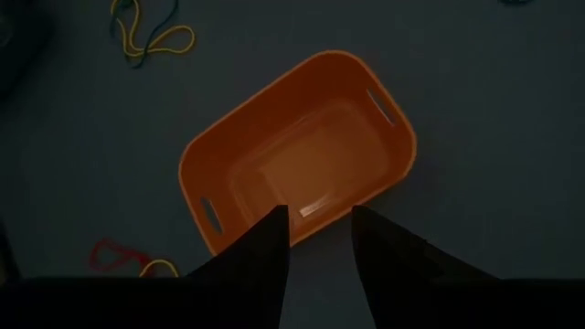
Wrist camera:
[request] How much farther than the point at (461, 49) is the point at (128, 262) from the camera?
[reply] 47 mm
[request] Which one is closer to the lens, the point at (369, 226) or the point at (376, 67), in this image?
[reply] the point at (369, 226)
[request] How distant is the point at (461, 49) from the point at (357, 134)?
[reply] 109 mm
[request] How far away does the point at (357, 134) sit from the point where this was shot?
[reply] 246 mm
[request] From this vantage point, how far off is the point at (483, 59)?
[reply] 234 mm
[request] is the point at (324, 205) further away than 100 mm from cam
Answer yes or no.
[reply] yes
